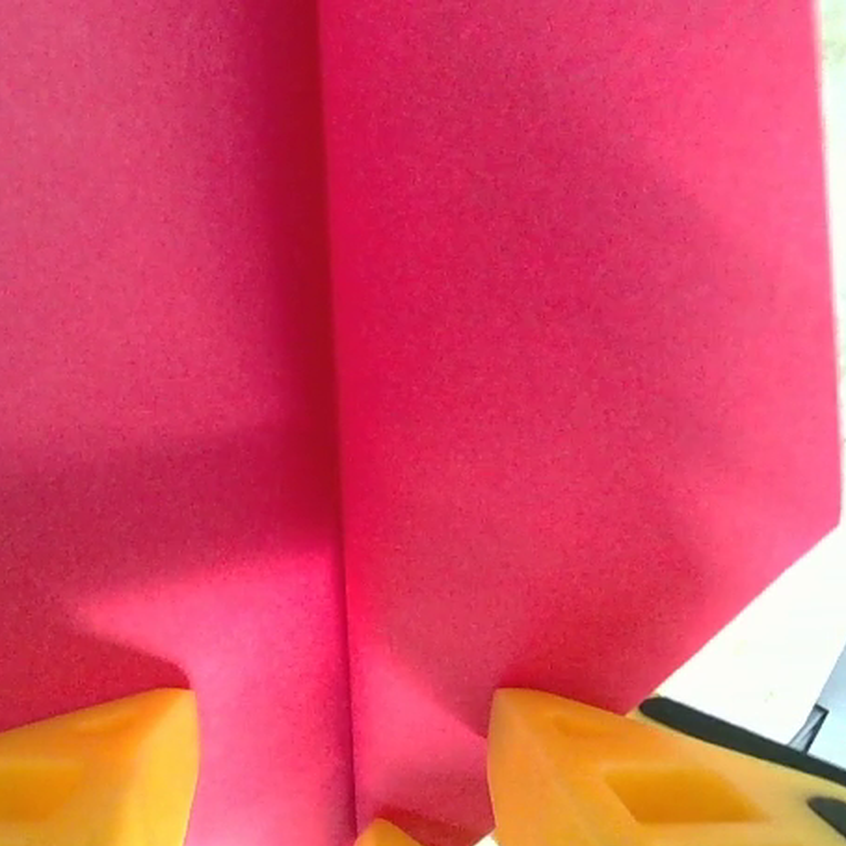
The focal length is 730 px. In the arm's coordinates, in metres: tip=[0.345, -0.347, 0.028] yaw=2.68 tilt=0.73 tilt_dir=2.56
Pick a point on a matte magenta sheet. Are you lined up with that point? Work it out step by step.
Matte magenta sheet: pixel (51, 250)
Going straight down, the gripper lands at: (309, 691)
Gap right in the image ≈ -0.019 m
Gap up in the image ≈ 0.061 m
Image right, in the arm's axes = (cos(yaw), sin(yaw)) = (cos(2.68), sin(2.68)) = (-0.895, 0.445)
Image up, in the arm's axes = (-sin(yaw), cos(yaw)) = (-0.445, -0.895)
Move = gap right * image right + gap up * image up = -0.019 * (-0.895, 0.445) + 0.061 * (-0.445, -0.895) = (-0.010, -0.063) m
Goal = tip + move = (0.345, -0.347) + (-0.010, -0.063) = (0.335, -0.410) m
Length of the move = sqrt((-0.010)^2 + (-0.063)^2) = 0.064 m
Lined up (within 0.02 m)? 0.064 >= 0.02, so no
